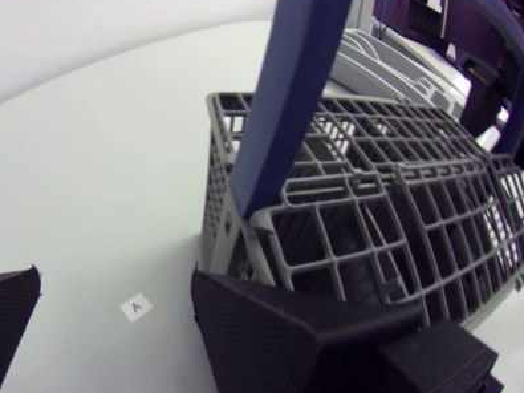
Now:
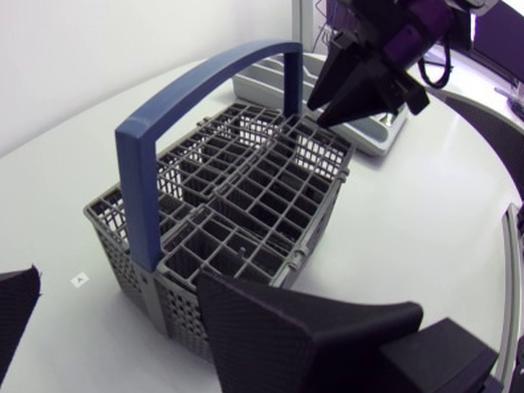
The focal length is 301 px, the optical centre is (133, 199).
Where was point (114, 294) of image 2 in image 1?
[190, 337]
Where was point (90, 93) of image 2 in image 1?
[125, 35]
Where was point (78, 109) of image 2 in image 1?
[109, 52]
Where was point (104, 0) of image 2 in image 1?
out of view
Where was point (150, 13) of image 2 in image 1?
out of view
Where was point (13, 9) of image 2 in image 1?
out of view
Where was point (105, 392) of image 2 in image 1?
out of view
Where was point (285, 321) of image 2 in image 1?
on the gripper
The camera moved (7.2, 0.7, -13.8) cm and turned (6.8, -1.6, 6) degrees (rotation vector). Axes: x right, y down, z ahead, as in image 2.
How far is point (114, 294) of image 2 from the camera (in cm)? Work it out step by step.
Match in image 1: (190, 337)
Lens distortion: too large to triangulate
Depth ~ 30.5 cm
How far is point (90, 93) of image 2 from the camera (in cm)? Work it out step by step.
Match in image 1: (125, 35)
Lens distortion: too large to triangulate
Depth ~ 67.7 cm
